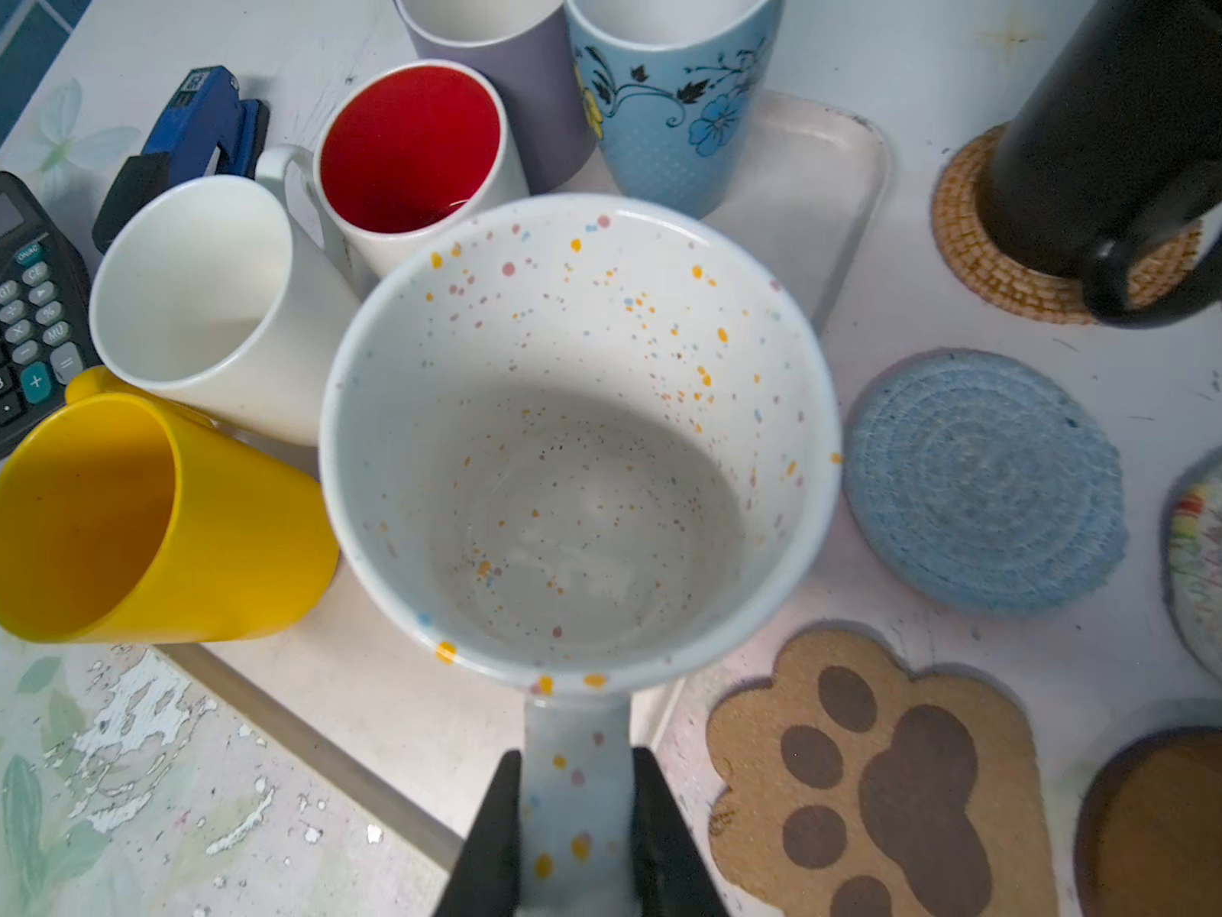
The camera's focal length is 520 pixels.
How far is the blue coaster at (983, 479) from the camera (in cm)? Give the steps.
Real size ≈ 10.7 cm
Edges: (970, 351), (995, 613)
Size in pixels = √((995 - 970)² + (613 - 351)²) = 263 px
Depth = focal length · real size / size in pixels = 520 · 10.7 / 263 = 21.2 cm
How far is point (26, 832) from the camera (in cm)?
25.8
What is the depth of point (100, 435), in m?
0.198
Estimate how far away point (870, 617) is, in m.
0.221
